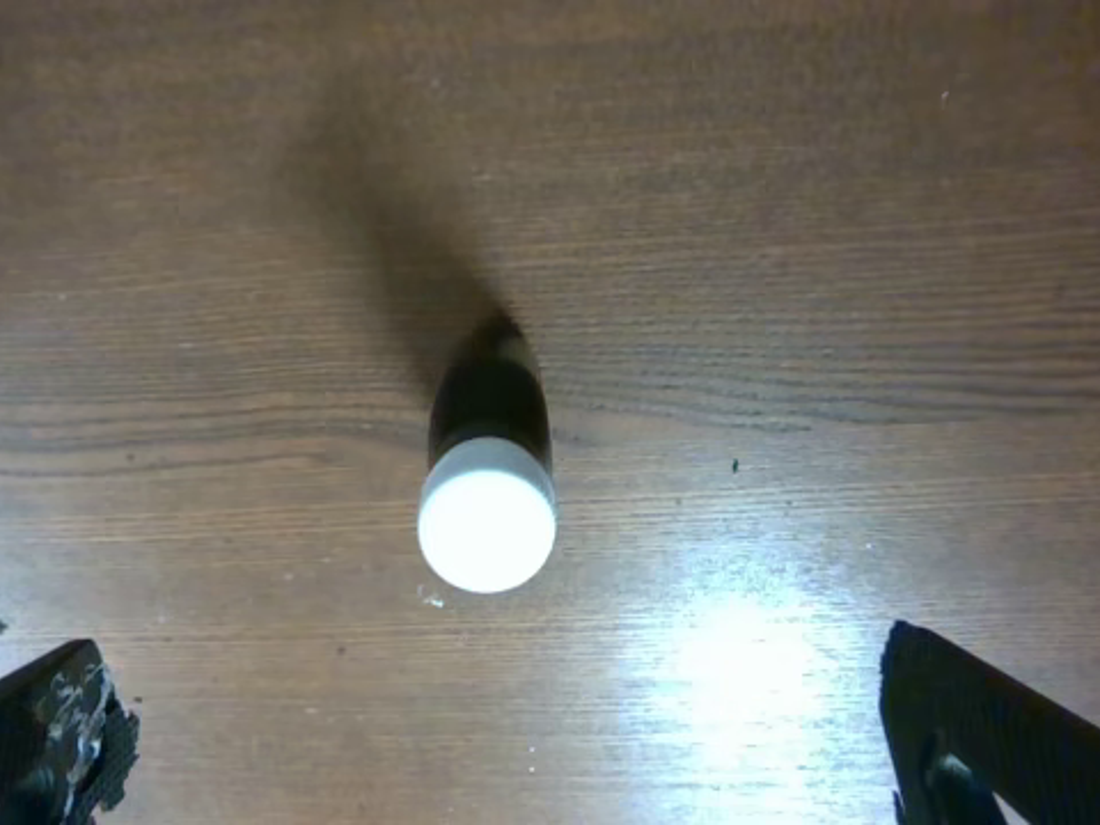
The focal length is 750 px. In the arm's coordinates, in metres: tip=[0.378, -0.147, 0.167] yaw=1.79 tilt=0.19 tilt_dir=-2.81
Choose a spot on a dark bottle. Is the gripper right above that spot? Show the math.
Dark bottle: at (489, 516)
Spot straight below the gripper: (473, 510)
Gap right in the image ≈ 0.004 m
Gap up in the image ≈ -0.001 m
Image right, in the arm's axes = (cos(yaw), sin(yaw)) = (cos(1.79), sin(1.79)) = (-0.217, 0.976)
Image up, in the arm's axes = (-sin(yaw), cos(yaw)) = (-0.976, -0.217)
Move = gap right * image right + gap up * image up = 0.004 * (-0.217, 0.976) + (-0.001) * (-0.976, -0.217) = (0.000, 0.004) m
Target = tip + move = (0.378, -0.147) + (0.000, 0.004) = (0.378, -0.143) m
Length of the move = sqrt(0.000^2 + 0.004^2) = 0.004 m
Lined up (within 0.02 m)? 0.004 < 0.02, so yes
